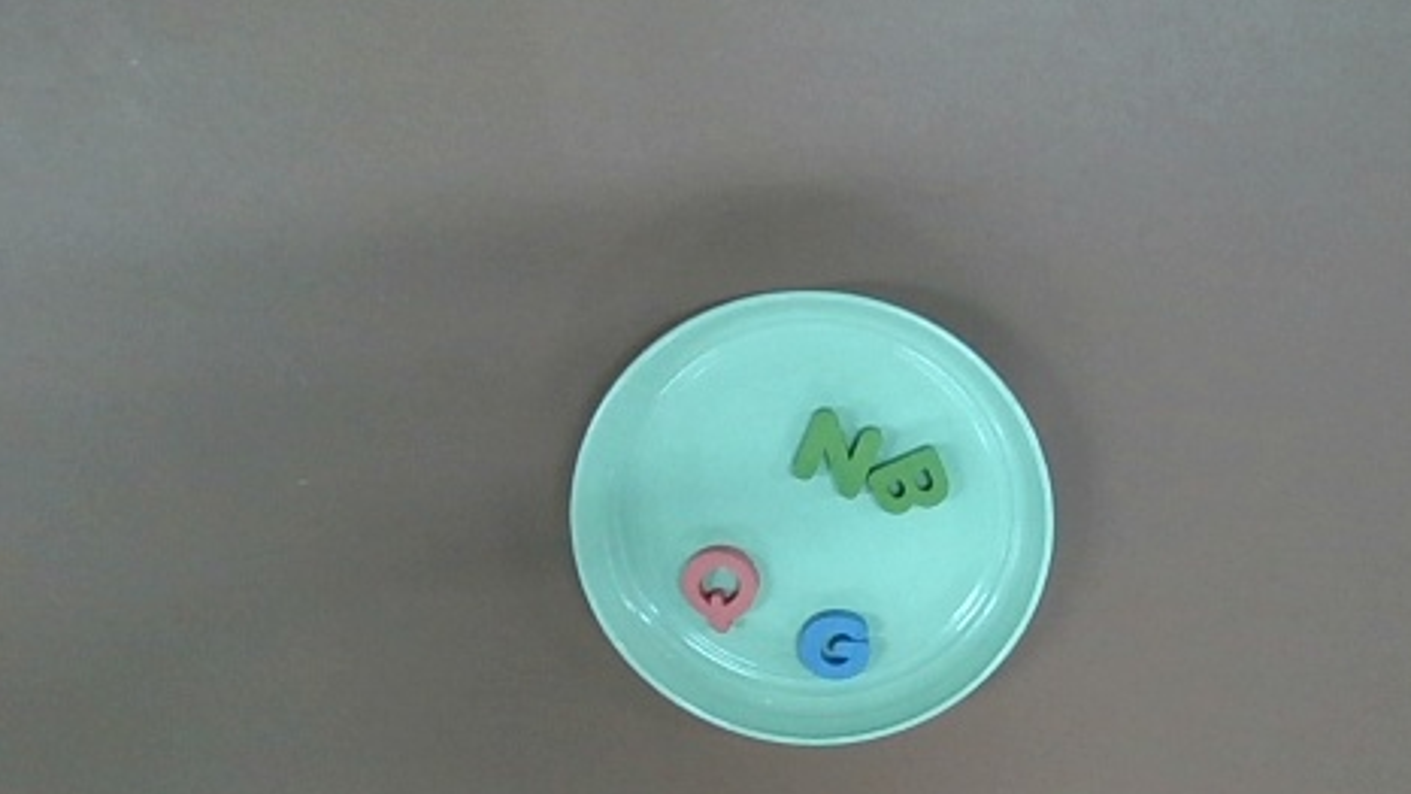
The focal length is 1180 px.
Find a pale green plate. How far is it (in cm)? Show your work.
Position in the image: (691, 443)
Endpoints: (570, 518), (1052, 518)
Apparent size = 1052 - 570 = 482 px
True size ~ 19.8 cm
Depth = focal length * true size / apparent size = 1180 * 19.8 / 482 = 48.5 cm
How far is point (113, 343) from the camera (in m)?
0.483
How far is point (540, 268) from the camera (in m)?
0.472
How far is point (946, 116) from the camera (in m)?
0.452
